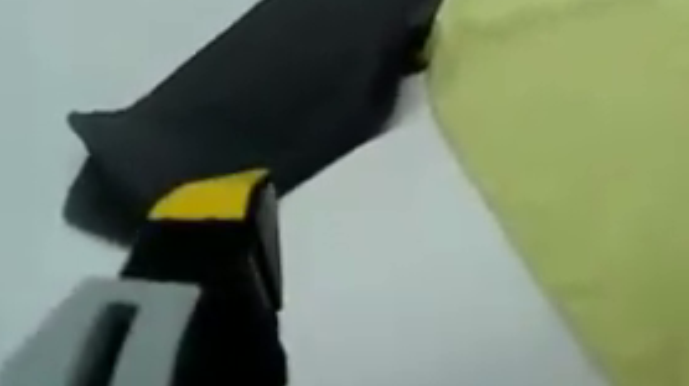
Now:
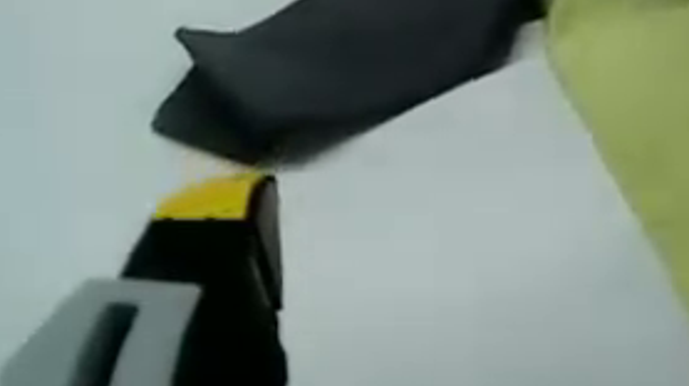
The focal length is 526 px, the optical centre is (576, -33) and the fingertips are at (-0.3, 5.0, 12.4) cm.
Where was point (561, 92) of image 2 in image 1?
[448, 152]
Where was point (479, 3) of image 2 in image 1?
[362, 53]
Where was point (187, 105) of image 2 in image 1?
[89, 195]
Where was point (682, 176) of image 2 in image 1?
[584, 229]
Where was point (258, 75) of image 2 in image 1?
[153, 158]
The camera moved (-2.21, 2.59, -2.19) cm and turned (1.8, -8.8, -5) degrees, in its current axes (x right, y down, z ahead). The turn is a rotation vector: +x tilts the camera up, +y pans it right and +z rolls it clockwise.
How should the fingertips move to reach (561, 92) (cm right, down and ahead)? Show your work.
Match in image 1: (448, 152)
Lens distortion: too large to triangulate
Depth by eye ≈ 25.6 cm
Right of the camera = (x − centre x) × depth ÷ focal length = (561 − 576) × 25.6 ÷ 526 = -0.7 cm
Down from the camera = (y − centre y) × depth ÷ focal length = (92 − (-33)) × 25.6 ÷ 526 = 6.1 cm
From the fingertips = (right, down, depth) − fingertips = (-0.7, 6.1, 25.6) − (-0.3, 5.0, 12.4) = (-0.4, 1.1, 13.2) cm
Between the fingers? no
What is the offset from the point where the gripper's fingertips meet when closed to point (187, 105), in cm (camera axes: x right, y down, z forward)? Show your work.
Match in image 1: (89, 195)
Lens distortion: too large to triangulate
Depth by eye ≈ 22.8 cm
Right of the camera ≈ -21.9 cm
Down from the camera ≈ 7.8 cm
From the fingertips = (right, down, depth) − fingertips = (-21.9, 7.8, 22.8) − (-0.3, 5.0, 12.4) = (-21.6, 2.8, 10.4) cm
Between the fingers? no
